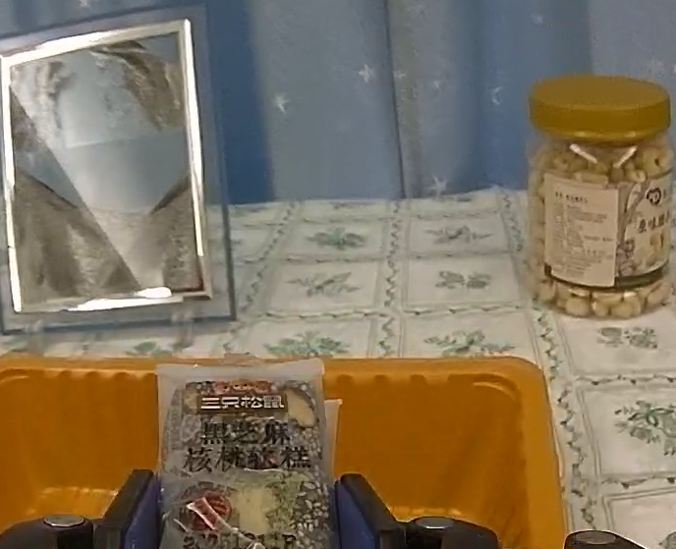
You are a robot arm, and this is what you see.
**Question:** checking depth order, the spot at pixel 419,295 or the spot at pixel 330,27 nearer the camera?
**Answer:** In the comparison between the spot at pixel 419,295 and the spot at pixel 330,27, the closer to the camera is the spot at pixel 419,295.

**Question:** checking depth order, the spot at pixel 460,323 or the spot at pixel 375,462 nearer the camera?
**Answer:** In the comparison between the spot at pixel 460,323 and the spot at pixel 375,462, the closer to the camera is the spot at pixel 375,462.

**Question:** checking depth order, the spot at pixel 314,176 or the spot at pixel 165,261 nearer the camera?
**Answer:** In the comparison between the spot at pixel 314,176 and the spot at pixel 165,261, the closer to the camera is the spot at pixel 165,261.

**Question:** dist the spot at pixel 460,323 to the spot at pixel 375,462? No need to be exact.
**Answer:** distance from the spot at pixel 460,323 to the spot at pixel 375,462 is roughly 17 cm

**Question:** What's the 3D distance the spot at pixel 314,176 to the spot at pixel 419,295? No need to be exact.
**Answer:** The estimated distance from the spot at pixel 419,295 to the spot at pixel 314,176 is 23 cm.

